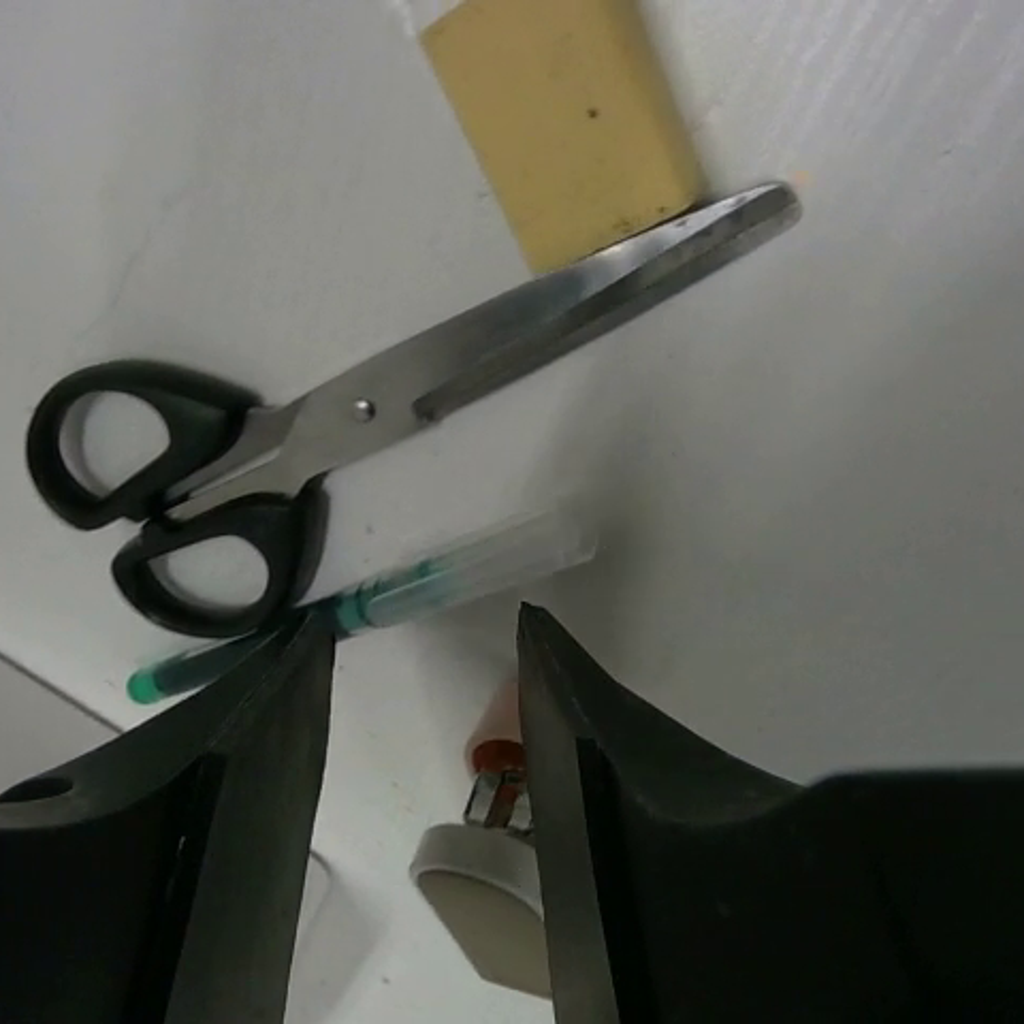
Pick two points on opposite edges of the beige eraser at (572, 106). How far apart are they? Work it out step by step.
Real span ≈ 2.4 cm
Endpoints: (476, 151), (660, 67)
Apparent span = √((660 - 476)² + (151 - 67)²) = 202 px
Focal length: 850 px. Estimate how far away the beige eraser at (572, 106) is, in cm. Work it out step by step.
Depth = focal length · real span / apparent span = 850 · 2.4 / 202 = 10.1 cm
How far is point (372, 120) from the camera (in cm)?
12.2
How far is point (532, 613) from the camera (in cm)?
13.7
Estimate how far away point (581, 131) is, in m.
0.100
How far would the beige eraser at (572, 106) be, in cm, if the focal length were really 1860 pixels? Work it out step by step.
Depth = focal length · real span / apparent span = 1860 · 2.4 / 202 = 22.1 cm
